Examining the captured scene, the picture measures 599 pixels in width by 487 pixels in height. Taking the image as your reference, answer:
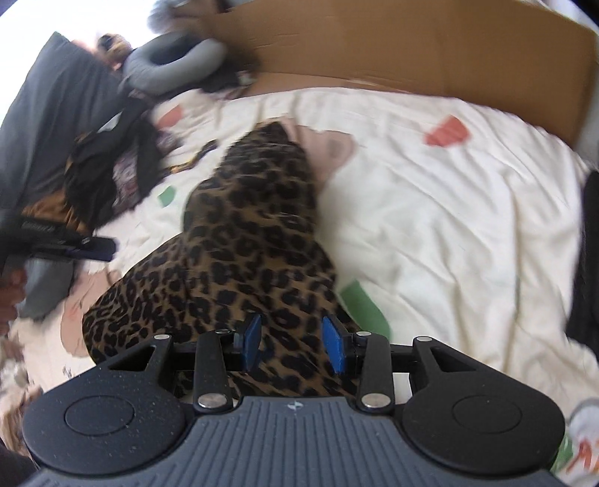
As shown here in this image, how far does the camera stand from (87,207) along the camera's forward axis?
0.483 meters

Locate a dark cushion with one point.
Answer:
(49, 124)

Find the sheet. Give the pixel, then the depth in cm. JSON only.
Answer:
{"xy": [449, 210], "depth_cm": 27.2}

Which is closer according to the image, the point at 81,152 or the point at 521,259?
the point at 521,259

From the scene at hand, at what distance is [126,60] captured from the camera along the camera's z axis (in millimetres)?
559

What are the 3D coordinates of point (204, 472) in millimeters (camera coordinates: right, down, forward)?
(-15, 37, 35)

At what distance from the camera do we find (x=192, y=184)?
1.494 feet

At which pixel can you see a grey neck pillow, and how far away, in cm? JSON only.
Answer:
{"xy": [176, 64], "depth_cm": 53.6}

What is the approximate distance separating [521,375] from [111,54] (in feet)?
3.691

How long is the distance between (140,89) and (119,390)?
2.572ft

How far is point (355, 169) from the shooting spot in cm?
34.3

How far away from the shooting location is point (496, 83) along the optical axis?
0.271 metres

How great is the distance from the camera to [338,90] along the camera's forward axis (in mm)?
443

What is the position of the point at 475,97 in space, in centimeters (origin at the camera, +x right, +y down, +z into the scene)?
(28.0, -24.6, 31.6)

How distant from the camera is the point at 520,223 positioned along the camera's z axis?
228mm

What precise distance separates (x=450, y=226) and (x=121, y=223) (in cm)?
56.3

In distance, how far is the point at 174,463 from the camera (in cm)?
3.6

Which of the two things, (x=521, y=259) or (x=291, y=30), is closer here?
(x=521, y=259)

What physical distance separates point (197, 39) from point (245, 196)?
27.46 inches
